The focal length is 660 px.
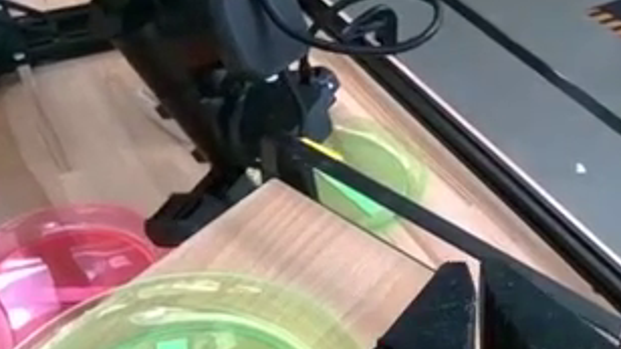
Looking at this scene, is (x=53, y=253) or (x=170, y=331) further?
(x=53, y=253)

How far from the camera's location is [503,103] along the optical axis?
7.274ft

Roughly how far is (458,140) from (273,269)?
0.35 m

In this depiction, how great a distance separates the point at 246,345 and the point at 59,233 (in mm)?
304

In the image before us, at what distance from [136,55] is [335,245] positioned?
7.39 inches

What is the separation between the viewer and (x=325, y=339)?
0.965 feet

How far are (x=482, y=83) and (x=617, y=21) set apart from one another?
878mm

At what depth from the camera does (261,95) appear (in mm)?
430

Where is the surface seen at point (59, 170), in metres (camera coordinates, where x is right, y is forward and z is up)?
(-0.212, 0.607, 0.003)

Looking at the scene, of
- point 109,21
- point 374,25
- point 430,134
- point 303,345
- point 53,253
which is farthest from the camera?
point 374,25

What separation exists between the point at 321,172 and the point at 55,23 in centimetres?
50.6

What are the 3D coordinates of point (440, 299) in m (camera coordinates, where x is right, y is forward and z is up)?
(0.017, 0.086, -0.017)

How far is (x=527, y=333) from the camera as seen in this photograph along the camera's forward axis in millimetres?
74

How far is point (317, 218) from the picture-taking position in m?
0.35

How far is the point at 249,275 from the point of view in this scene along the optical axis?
32.3 centimetres

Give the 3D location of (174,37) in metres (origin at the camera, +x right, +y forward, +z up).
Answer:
(-0.077, 0.399, 0.080)

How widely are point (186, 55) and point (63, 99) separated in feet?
1.07

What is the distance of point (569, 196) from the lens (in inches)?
73.56

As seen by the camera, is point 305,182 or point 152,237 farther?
point 152,237

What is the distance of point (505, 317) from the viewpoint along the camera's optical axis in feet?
0.26

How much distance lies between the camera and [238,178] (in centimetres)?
46.5

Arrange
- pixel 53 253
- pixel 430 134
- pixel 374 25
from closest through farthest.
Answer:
pixel 53 253
pixel 430 134
pixel 374 25
